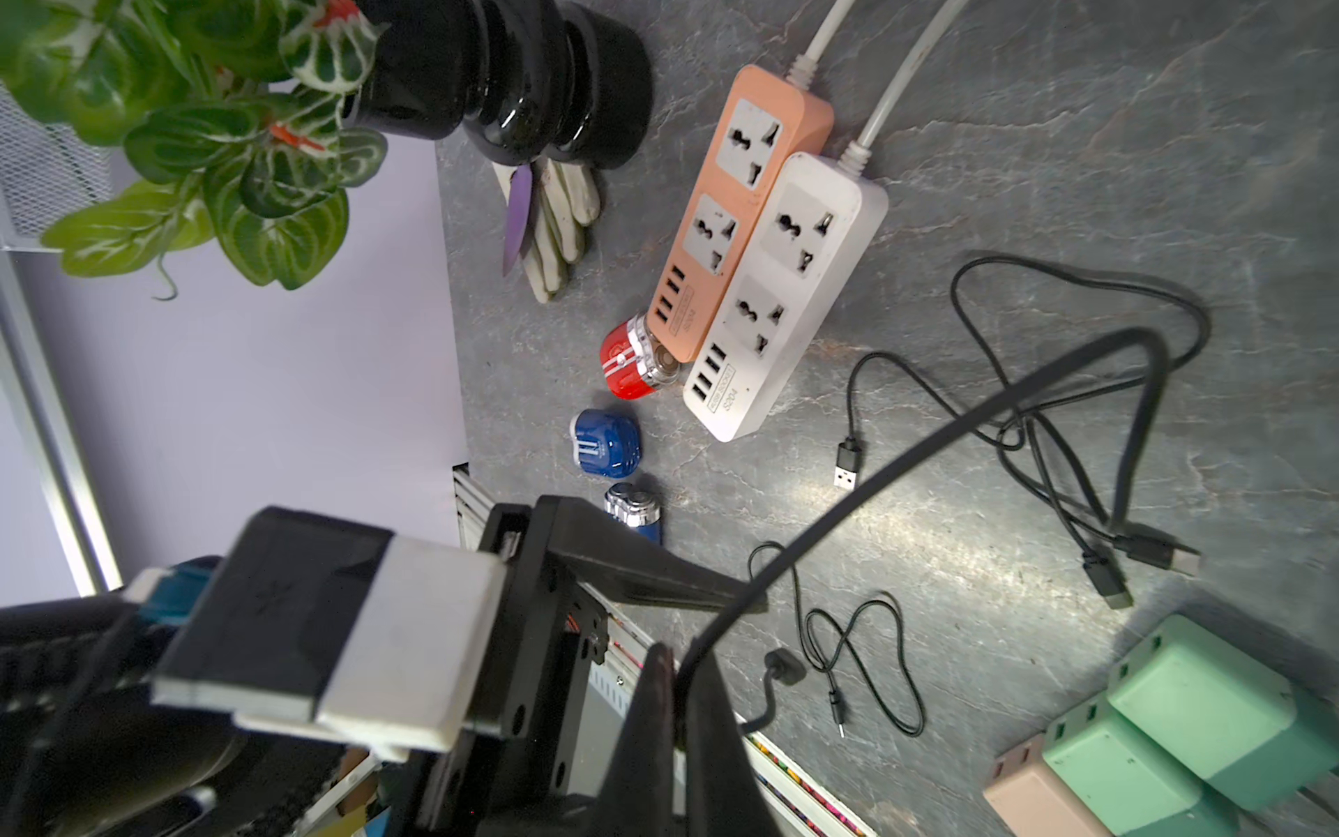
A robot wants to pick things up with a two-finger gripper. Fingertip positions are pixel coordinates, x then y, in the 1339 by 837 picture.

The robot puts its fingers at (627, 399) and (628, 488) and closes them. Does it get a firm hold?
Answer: No

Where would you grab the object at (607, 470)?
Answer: [[601, 386], [606, 483]]

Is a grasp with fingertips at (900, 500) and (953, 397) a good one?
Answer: No

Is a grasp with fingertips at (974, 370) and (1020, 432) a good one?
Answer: Yes

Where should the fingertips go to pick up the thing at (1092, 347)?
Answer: [[889, 400], [964, 506]]

